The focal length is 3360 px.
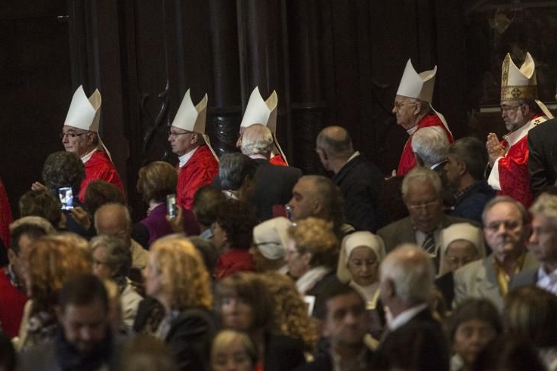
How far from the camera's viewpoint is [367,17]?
26487mm

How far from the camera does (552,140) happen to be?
1794cm

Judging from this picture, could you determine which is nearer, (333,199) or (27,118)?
(333,199)

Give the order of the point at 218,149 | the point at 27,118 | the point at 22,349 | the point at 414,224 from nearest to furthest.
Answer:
the point at 22,349 < the point at 414,224 < the point at 218,149 < the point at 27,118

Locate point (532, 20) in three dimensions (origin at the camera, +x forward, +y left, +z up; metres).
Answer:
(28.00, -2.11, 1.37)

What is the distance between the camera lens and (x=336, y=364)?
10874 millimetres

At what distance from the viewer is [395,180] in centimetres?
1594

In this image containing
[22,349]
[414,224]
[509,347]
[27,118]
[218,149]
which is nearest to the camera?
[509,347]

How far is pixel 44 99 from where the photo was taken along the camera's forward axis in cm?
3066

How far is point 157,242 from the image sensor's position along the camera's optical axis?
1196cm

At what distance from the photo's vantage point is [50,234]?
13178 mm

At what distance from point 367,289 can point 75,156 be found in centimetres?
513

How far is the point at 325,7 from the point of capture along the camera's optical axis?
86.7 feet

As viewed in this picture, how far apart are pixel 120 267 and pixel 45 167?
4.86 meters

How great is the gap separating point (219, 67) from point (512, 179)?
7601 millimetres

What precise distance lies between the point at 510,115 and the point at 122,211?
233 inches

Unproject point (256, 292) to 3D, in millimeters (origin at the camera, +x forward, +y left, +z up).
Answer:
(11076, 72, -351)

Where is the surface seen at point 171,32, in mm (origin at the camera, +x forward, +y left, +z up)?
(26438, 843, 1200)

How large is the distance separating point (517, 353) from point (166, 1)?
16952 millimetres

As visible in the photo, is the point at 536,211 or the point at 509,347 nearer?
the point at 509,347

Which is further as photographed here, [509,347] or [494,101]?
[494,101]

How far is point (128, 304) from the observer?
1291 centimetres

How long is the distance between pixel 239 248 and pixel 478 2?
13.7 metres
